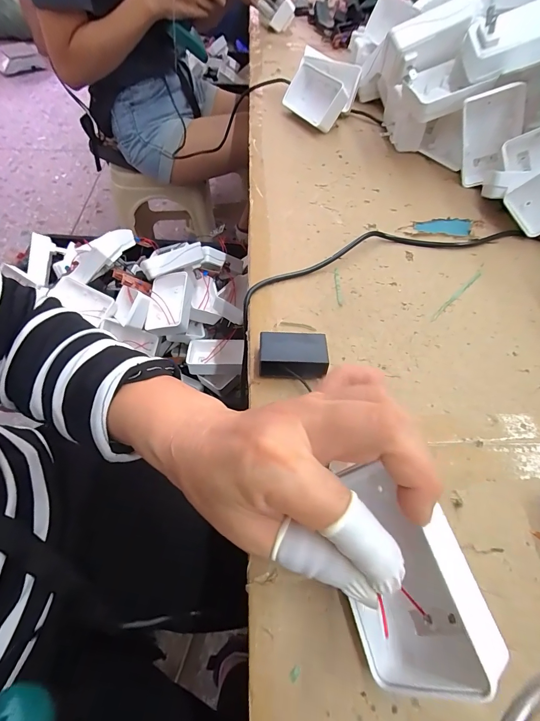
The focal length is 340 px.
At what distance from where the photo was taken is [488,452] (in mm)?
226

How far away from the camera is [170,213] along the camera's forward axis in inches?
58.10

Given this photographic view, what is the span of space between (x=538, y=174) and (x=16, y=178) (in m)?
2.336

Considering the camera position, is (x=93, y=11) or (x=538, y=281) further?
(x=93, y=11)

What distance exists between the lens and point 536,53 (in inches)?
13.77

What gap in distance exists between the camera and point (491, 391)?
25.3 centimetres

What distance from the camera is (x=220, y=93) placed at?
3.271ft

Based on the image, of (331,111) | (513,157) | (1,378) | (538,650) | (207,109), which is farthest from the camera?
(207,109)

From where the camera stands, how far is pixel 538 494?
0.698 ft

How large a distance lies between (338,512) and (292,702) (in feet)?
0.344

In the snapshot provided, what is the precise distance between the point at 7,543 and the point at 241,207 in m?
1.412

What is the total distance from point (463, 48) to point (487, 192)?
0.181 meters

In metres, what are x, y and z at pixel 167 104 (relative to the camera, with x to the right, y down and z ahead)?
(-0.250, -0.627, 0.817)

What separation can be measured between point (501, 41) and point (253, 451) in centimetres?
51.5

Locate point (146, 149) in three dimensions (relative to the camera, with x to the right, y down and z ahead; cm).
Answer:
(-32.4, -55.1, 87.3)

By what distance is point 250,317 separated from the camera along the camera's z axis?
0.916 ft

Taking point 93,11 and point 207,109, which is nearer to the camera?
point 93,11

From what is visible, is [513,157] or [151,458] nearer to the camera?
[151,458]

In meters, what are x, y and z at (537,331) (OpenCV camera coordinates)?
(0.225, -0.024, 0.288)

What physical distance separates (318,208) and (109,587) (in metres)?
0.433

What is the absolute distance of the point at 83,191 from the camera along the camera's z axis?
1752 millimetres

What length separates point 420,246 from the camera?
34.1 cm

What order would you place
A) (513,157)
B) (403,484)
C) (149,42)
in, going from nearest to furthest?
1. (403,484)
2. (513,157)
3. (149,42)
